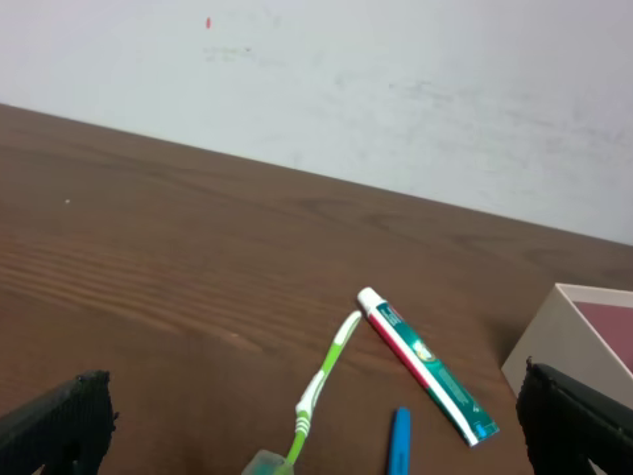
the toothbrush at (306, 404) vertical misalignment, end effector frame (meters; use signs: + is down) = 0.148
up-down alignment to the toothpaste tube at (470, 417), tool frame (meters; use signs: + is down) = 0.167
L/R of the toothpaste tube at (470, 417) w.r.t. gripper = right
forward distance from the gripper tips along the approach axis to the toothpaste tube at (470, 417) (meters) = 0.138
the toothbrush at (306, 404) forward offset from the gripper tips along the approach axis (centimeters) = 13.2
